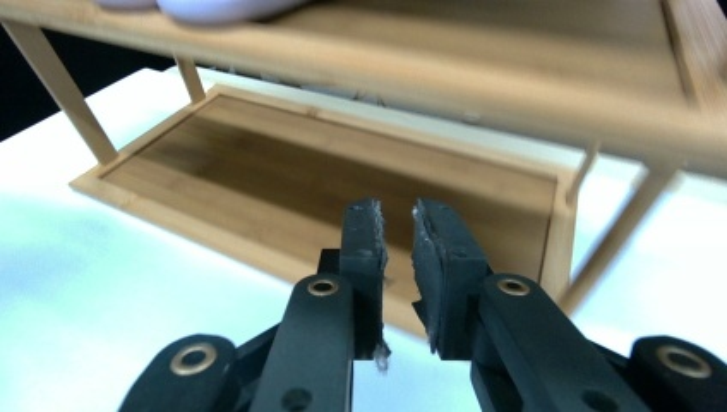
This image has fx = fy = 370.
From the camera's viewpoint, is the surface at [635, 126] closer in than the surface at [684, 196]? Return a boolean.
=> true
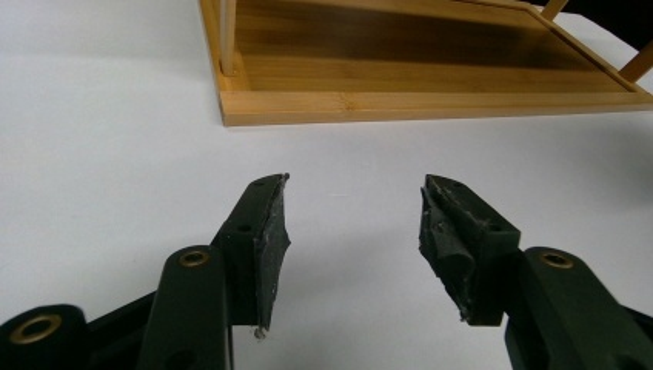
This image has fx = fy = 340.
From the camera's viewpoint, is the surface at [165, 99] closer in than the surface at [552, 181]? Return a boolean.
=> true
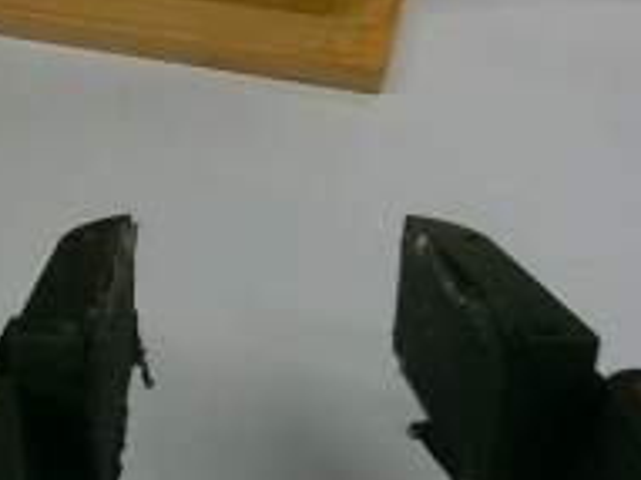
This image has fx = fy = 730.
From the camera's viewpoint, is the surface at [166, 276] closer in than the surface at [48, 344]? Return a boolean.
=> false
